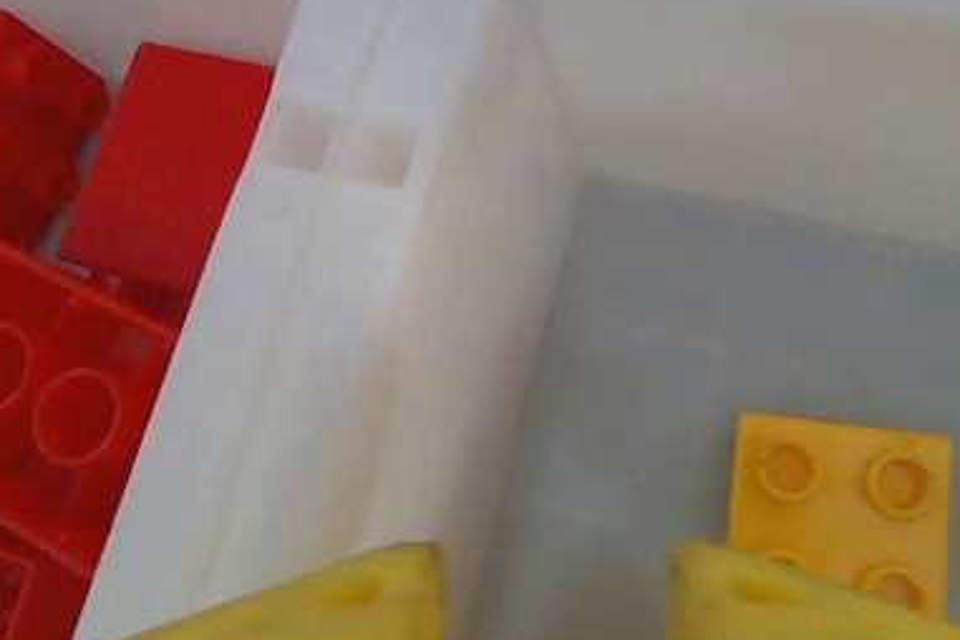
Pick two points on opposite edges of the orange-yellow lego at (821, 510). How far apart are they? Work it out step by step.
True size ≈ 3.2 cm
Edges: (731, 499), (949, 526)
Size in the image = sqrt((949 - 731)^2 + (526 - 499)^2) = 220 px
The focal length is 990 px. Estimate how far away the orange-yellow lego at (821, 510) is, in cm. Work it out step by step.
Depth = focal length * true size / size in the image = 990 * 3.2 / 220 = 14.4 cm
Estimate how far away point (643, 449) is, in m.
0.163
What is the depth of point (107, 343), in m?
0.132
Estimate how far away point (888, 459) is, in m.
0.146
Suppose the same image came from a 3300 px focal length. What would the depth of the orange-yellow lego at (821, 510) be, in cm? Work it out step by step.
Depth = focal length * true size / size in the image = 3300 * 3.2 / 220 = 48.0 cm
